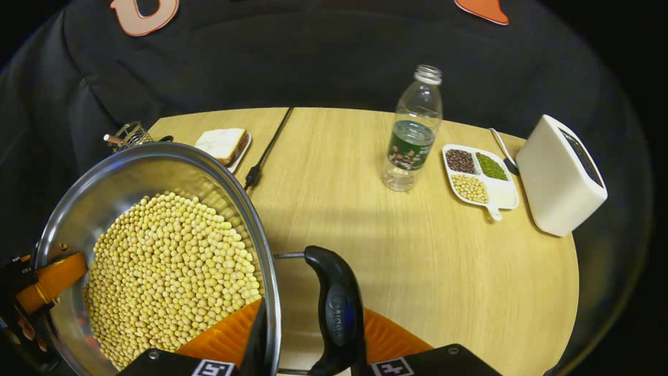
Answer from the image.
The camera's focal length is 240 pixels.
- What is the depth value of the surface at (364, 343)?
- 0.088 metres or so.
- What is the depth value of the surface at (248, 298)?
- 0.144 metres or so.
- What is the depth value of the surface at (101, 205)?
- 0.158 metres or so.
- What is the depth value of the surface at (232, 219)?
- 0.180 metres or so.
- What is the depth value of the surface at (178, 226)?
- 0.181 metres or so.
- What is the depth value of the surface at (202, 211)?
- 0.188 metres or so.
